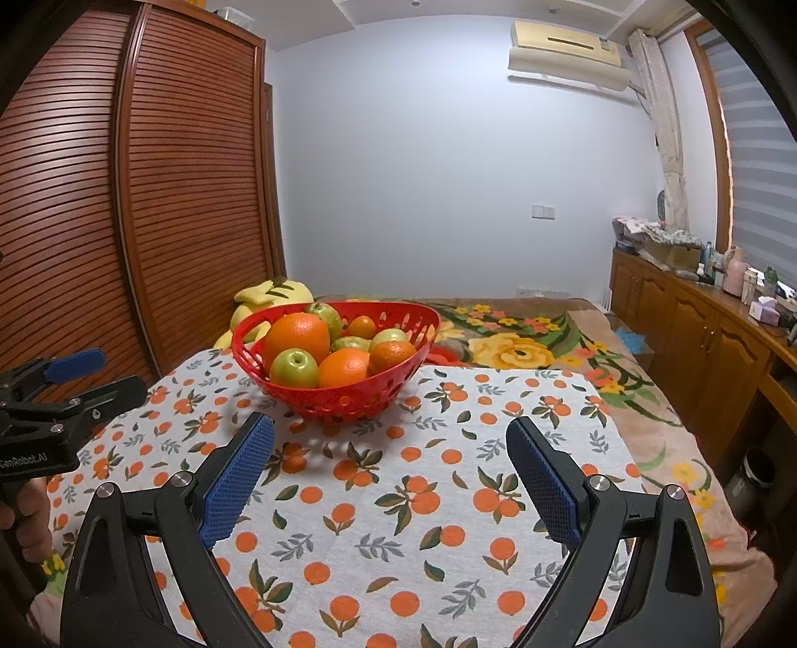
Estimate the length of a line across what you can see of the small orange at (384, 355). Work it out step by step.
Actual size ~ 4.5 cm
Endpoints: (369, 362), (411, 344)
Apparent size = sqrt((411 - 369)**2 + (362 - 344)**2) = 46 px
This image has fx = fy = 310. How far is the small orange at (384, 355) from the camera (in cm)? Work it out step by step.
Depth = focal length * actual size / apparent size = 310 * 4.5 / 46 = 30.3 cm
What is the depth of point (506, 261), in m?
2.04
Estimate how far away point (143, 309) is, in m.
0.67
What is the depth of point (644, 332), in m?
1.39
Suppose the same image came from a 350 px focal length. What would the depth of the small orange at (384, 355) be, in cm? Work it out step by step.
Depth = focal length * actual size / apparent size = 350 * 4.5 / 46 = 34.2 cm
